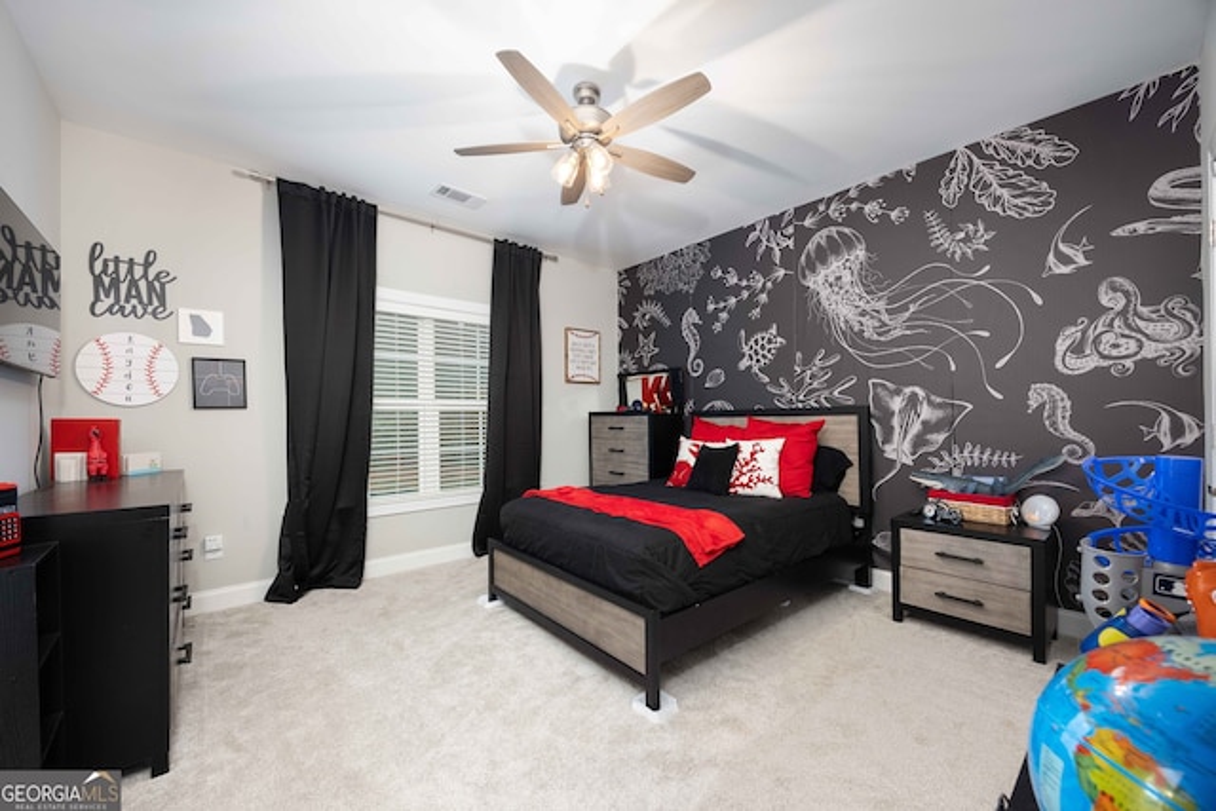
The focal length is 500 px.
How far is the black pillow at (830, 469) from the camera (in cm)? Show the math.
Endpoints: (832, 447), (832, 493)
True span ≈ 29.4 cm
Span in the image = 493 - 447 = 46 px
Depth = focal length * true span / span in the image = 500 * 29.4 / 46 = 319.6 cm
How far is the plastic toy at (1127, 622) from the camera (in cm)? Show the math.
Endpoints: (1080, 644), (1175, 622)
True span ≈ 13.6 cm
Span in the image = sqrt((1175 - 1080)^2 + (644 - 622)^2) = 98 px
Depth = focal length * true span / span in the image = 500 * 13.6 / 98 = 69.4 cm
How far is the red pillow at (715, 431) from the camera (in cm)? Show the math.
Endpoints: (690, 426), (739, 437)
True span ≈ 36.9 cm
Span in the image = sqrt((739 - 690)^2 + (437 - 426)^2) = 50 px
Depth = focal length * true span / span in the image = 500 * 36.9 / 50 = 369.0 cm
